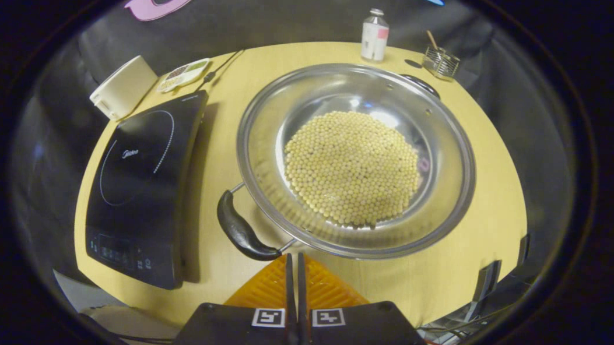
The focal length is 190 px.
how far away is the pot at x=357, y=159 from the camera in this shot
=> 9.6 inches
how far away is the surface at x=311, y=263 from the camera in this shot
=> 4.8 inches
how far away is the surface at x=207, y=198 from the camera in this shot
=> 9.5 inches
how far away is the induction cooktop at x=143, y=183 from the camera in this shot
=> 7.4 inches
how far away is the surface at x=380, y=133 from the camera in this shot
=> 10.3 inches
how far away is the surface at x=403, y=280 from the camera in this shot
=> 6.8 inches
